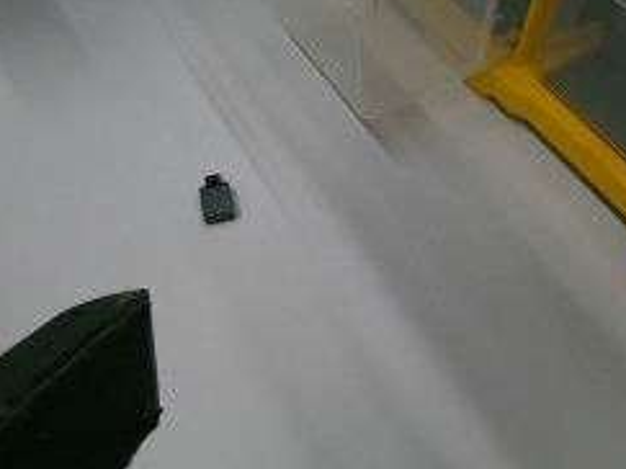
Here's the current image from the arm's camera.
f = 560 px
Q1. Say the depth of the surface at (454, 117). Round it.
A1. 30 cm

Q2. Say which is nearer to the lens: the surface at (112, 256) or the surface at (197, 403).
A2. the surface at (197, 403)

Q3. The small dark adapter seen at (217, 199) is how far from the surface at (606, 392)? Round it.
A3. 19 cm

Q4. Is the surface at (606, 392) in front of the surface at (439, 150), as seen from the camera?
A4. yes

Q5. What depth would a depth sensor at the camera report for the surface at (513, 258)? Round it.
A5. 25 cm

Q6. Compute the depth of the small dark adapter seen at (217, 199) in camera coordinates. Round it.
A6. 27 cm

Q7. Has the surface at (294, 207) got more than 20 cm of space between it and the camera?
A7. yes

